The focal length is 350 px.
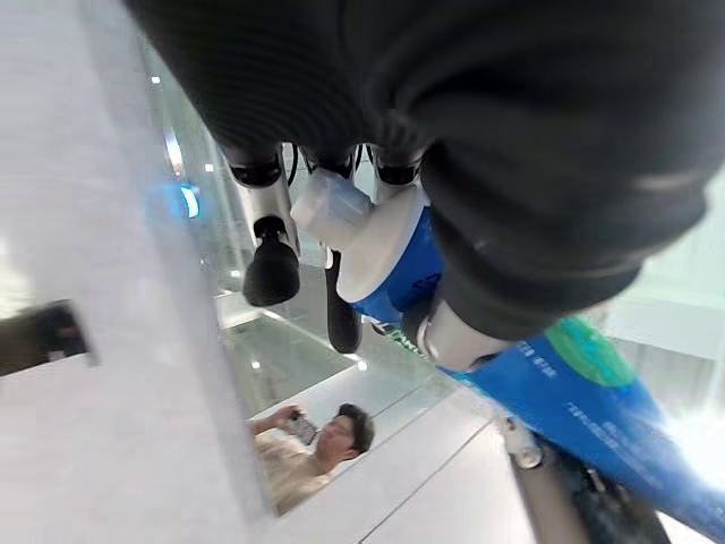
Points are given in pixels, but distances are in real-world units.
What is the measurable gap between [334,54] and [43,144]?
38.9cm

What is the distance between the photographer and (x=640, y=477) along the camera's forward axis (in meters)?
0.132

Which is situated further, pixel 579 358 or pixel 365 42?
pixel 579 358

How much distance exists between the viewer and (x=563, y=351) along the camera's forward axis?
0.116 metres

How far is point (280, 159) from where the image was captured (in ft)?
0.391

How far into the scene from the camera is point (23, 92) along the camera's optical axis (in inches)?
11.52

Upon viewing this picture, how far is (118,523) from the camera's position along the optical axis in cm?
41.9

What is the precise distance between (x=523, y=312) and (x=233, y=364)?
1.558 feet

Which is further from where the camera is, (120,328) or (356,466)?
(356,466)

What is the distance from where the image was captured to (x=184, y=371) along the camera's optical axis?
44.1 centimetres

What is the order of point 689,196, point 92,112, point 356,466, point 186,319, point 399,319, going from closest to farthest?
point 689,196 → point 399,319 → point 92,112 → point 186,319 → point 356,466

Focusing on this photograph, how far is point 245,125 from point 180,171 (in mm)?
375

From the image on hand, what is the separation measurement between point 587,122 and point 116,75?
435 mm

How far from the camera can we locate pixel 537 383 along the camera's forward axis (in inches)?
4.56

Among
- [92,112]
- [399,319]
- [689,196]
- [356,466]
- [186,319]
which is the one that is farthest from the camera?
[356,466]

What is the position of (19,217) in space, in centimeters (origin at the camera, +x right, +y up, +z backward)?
(-30.3, 6.8, -30.9)

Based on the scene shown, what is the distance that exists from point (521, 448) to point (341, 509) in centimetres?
64.3

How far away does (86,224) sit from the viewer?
1.130ft

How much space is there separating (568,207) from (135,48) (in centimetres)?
44.1

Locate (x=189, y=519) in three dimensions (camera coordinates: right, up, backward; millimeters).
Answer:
(-240, -306, -484)

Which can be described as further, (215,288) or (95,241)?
(215,288)

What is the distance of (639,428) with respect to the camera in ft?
0.405

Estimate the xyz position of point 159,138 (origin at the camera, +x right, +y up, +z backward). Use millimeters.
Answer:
(-215, 162, -370)
